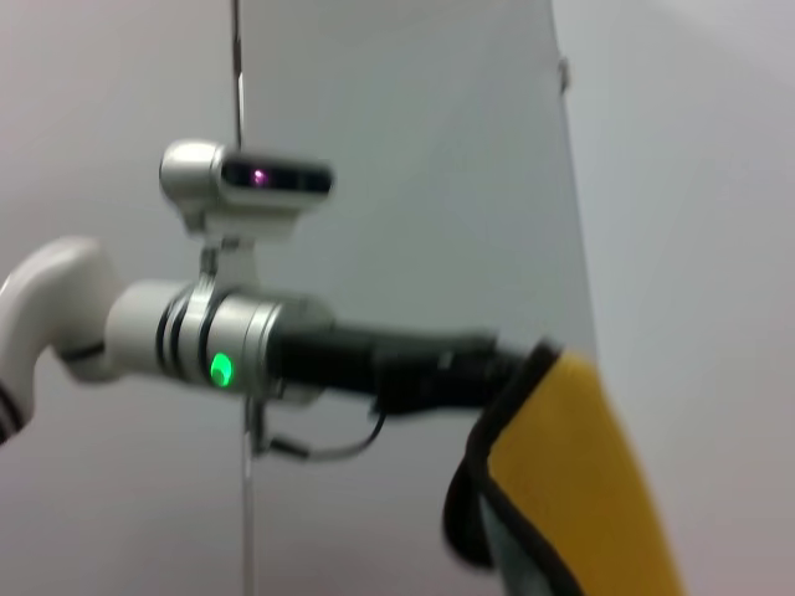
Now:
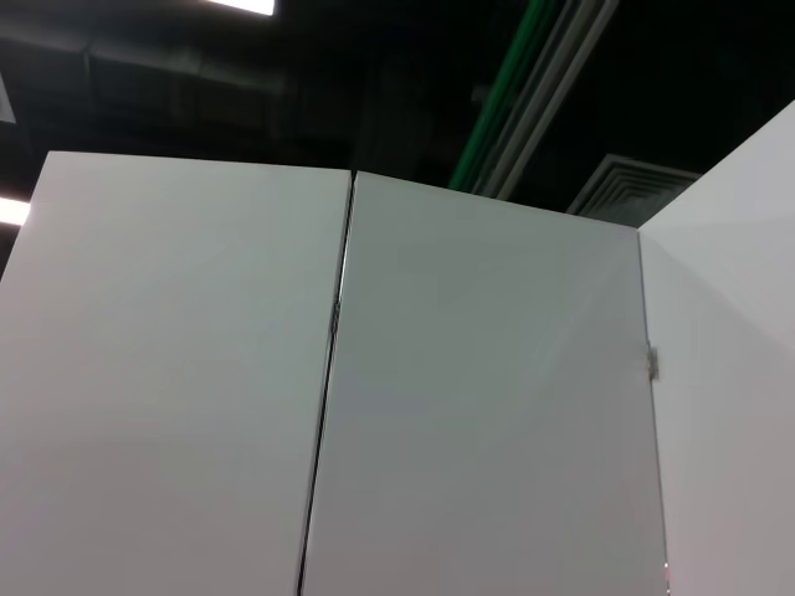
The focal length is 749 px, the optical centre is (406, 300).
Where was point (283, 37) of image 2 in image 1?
out of view
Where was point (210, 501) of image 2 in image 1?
[141, 253]
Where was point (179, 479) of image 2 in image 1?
[104, 237]
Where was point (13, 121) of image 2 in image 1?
out of view
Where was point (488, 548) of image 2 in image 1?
[421, 268]
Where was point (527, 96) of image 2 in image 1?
out of view
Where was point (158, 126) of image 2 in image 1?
out of view
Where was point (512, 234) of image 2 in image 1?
out of view
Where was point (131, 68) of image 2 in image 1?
out of view
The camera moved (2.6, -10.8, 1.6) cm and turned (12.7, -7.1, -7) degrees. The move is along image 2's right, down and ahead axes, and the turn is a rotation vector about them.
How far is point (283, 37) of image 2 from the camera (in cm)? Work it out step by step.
In image 1: out of view, so can't triangulate
Depth by eye ≈ 335.6 cm
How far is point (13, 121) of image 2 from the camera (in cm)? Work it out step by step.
In image 1: out of view, so can't triangulate
Depth by eye ≈ 381.6 cm
